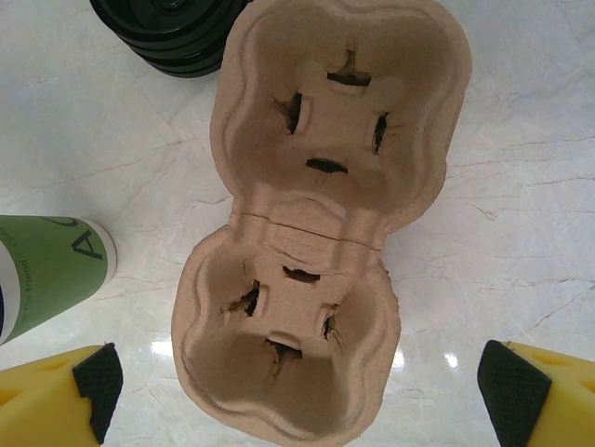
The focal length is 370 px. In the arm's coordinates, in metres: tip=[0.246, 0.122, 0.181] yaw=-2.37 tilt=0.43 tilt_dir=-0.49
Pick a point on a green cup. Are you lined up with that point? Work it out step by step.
Green cup: at (57, 260)
Spot straight below the gripper: (326, 277)
Gap right in the picture ≈ -0.170 m
Gap up in the picture ≈ 0.009 m
Picture right, in the arm's axes = (cos(yaw), sin(yaw)) = (cos(-2.37), sin(-2.37)) = (-0.717, -0.697)
Picture up, in the arm's axes = (-sin(yaw), cos(yaw)) = (0.697, -0.717)
Move = gap right × picture right + gap up × picture up = -0.170 × (-0.717, -0.697) + 0.009 × (0.697, -0.717) = (0.128, 0.112) m
New position = tip + move = (0.246, 0.122) + (0.128, 0.112) = (0.374, 0.234) m
Distance to move = √(0.128² + 0.112²) = 0.170 m
Lined up (within 0.02 m)? 0.170 ≥ 0.02, so no
